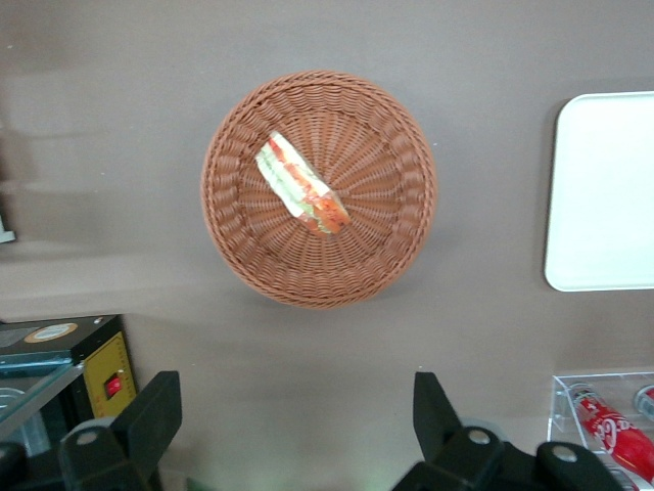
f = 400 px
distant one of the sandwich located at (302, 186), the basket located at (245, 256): The basket.
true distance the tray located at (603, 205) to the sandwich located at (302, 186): 41.8 centimetres.
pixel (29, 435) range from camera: 47.4 centimetres.
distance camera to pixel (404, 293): 57.8 centimetres.
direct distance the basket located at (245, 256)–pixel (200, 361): 20.3 centimetres.
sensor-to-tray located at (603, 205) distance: 54.2 centimetres.
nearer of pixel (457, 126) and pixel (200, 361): Pixel (457, 126).
